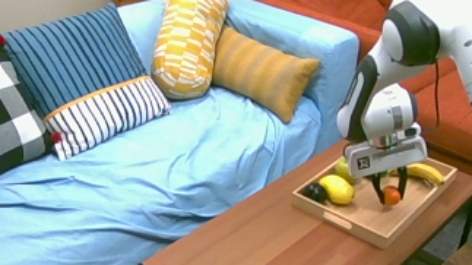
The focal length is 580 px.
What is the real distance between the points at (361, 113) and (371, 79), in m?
0.095
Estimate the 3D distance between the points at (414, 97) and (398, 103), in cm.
4.1
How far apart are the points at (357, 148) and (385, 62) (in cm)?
34.9
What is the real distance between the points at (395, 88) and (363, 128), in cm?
13.1
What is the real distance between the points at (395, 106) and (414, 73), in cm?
15.9
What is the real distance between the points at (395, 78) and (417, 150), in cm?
35.6
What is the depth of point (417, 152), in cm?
143.8
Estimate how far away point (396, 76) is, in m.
1.118
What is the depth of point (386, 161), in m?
1.440
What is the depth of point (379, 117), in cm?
126.2
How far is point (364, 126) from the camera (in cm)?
125.2
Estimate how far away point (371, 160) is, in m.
1.436
